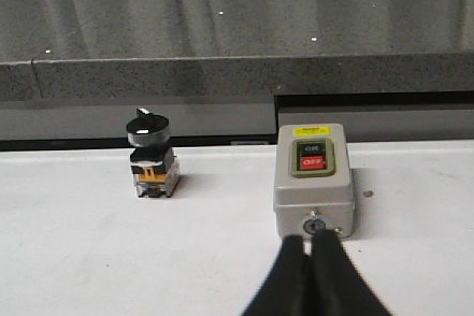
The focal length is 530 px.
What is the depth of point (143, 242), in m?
0.41
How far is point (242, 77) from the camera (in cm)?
50.4
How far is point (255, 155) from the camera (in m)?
0.53
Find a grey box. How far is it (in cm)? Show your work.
Position in the image: (314, 178)
Edge pixels: (274, 182), (353, 180)
Size in the image = sqrt((353 - 274)^2 + (182 - 180)^2) = 79 px
Actual size: about 5.8 cm
Distance from the camera = focal length * actual size / size in the image = 530 * 5.8 / 79 = 38.9 cm
